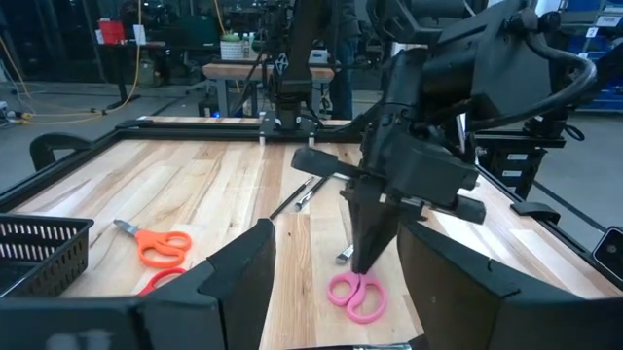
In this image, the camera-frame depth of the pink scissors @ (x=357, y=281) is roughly 326 mm.
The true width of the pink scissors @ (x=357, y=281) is 59 mm.
